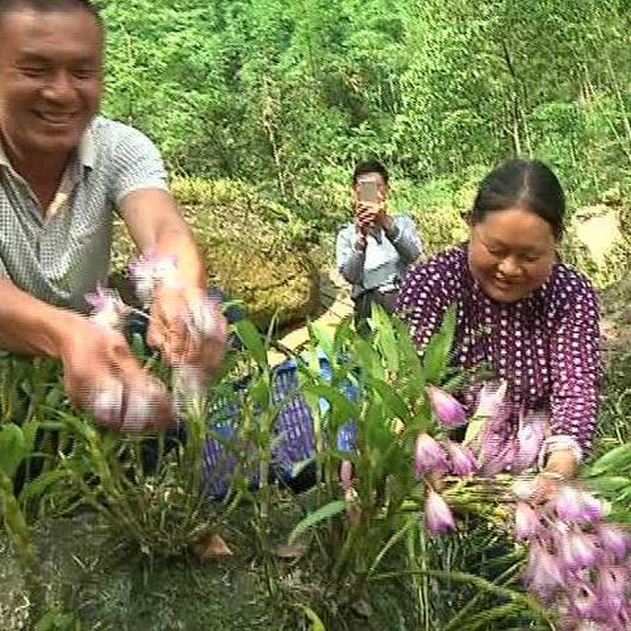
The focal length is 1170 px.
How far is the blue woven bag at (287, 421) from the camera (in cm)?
139.6
